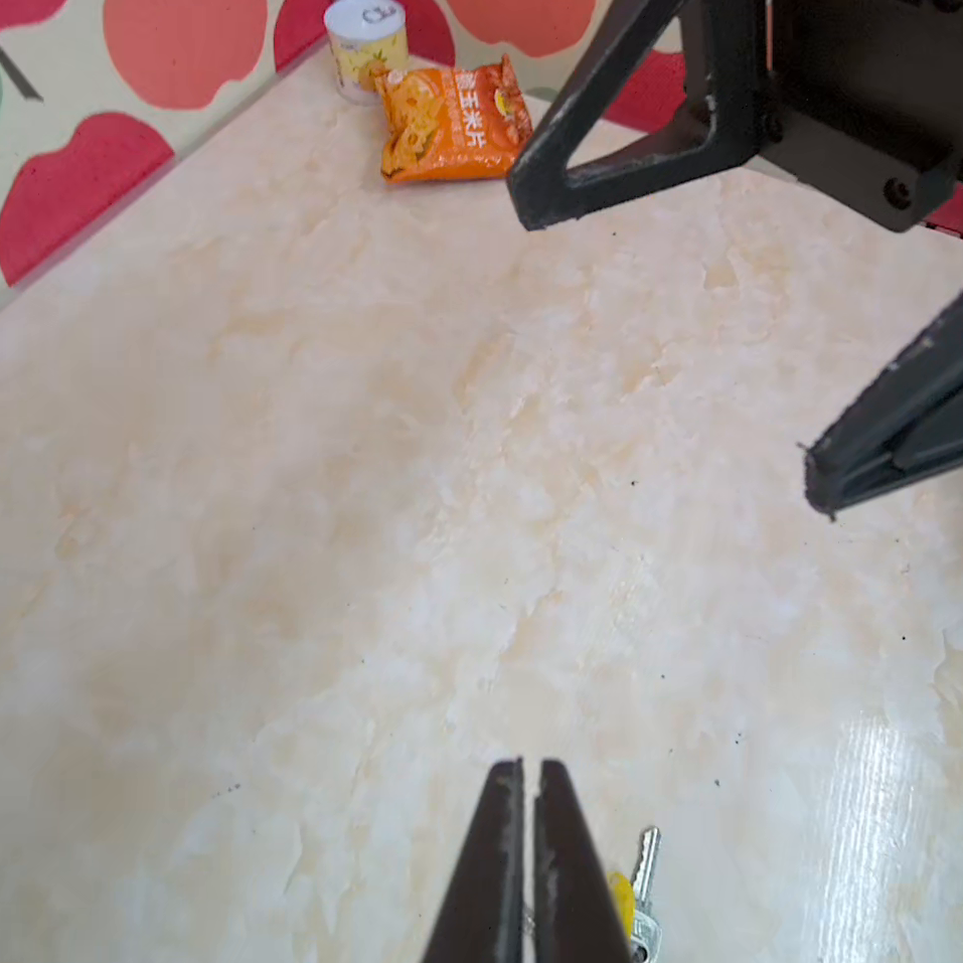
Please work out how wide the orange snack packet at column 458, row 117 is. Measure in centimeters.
About 12.8 centimeters.
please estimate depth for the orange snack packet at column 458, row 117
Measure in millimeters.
About 593 millimeters.
